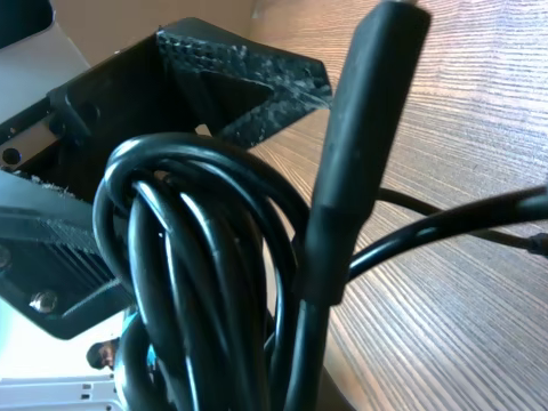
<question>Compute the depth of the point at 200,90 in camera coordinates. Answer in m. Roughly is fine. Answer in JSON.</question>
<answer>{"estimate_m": 0.16}</answer>
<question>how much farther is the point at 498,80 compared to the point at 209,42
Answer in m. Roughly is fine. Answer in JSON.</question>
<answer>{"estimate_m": 0.08}</answer>
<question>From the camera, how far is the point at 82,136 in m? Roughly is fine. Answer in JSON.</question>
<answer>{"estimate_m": 0.14}</answer>
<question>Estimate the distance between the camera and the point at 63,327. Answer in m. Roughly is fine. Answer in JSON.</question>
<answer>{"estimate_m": 0.11}</answer>
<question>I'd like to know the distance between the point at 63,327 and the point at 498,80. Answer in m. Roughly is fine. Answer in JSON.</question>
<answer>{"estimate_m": 0.25}</answer>
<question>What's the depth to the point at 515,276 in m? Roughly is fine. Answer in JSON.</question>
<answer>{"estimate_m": 0.20}</answer>
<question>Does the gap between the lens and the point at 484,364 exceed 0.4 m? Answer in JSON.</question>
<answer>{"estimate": false}</answer>
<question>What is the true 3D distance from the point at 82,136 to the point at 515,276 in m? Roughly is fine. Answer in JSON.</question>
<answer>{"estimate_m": 0.22}</answer>
